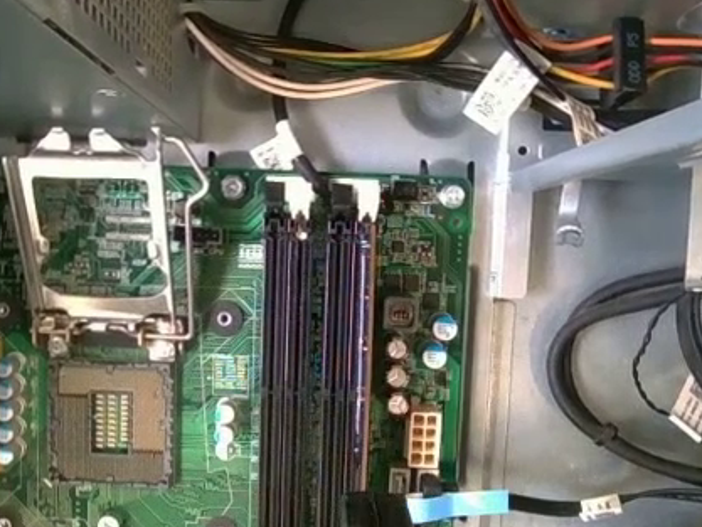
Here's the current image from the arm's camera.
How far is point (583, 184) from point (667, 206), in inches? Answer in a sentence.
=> It comes to 1.2in.
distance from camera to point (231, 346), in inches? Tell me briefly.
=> Around 8.8in.
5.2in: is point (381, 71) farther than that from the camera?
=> Yes
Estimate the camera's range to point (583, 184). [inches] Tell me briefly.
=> Somewhere near 9.4in.
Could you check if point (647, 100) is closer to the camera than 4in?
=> No
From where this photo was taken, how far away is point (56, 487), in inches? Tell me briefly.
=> Maybe 8.7in.
